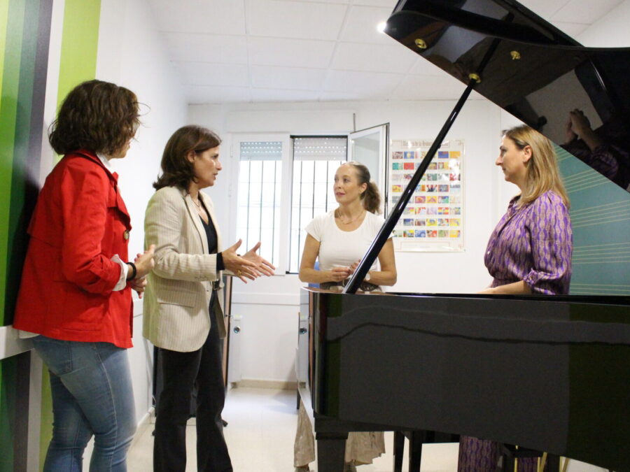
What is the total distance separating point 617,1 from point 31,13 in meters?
3.00

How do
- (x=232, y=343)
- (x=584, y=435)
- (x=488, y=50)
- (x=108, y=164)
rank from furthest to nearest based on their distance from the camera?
(x=232, y=343)
(x=108, y=164)
(x=488, y=50)
(x=584, y=435)

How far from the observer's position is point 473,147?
14.2 ft

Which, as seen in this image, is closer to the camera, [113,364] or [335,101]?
[113,364]

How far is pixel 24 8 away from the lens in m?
1.44

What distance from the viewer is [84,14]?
193 centimetres

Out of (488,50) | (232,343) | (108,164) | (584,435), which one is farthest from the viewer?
(232,343)

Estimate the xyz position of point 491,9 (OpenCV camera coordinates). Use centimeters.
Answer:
(39, -50, 104)

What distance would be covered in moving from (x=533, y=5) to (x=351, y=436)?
8.78ft

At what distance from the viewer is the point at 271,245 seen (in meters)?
4.57

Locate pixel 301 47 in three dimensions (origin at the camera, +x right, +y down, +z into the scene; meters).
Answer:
(-0.10, -1.37, 3.43)

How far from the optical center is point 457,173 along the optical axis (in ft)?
14.3

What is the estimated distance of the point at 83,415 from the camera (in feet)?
4.53

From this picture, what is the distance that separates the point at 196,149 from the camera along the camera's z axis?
1935 millimetres

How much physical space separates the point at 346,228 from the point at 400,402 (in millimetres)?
1383

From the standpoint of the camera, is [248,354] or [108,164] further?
[248,354]

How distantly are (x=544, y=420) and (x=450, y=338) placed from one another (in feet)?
0.83

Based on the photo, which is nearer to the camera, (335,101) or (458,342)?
(458,342)

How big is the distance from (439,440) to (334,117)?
362 centimetres

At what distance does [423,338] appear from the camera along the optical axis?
3.43ft

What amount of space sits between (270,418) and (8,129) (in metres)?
2.70

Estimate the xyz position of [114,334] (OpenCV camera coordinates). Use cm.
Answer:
(-55, 27, 132)

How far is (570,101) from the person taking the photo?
1.20 meters
